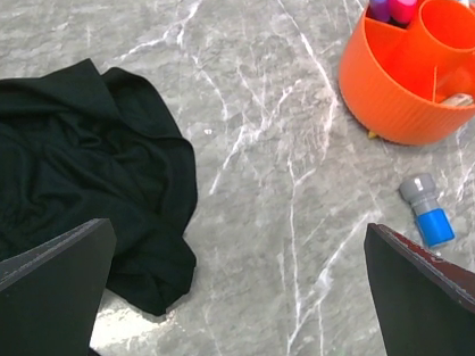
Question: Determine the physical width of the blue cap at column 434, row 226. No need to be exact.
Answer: 3 centimetres

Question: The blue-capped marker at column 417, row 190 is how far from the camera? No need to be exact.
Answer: 43 centimetres

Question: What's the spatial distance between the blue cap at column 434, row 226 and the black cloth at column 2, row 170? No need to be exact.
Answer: 37 centimetres

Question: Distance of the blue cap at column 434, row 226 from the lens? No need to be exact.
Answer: 42 centimetres

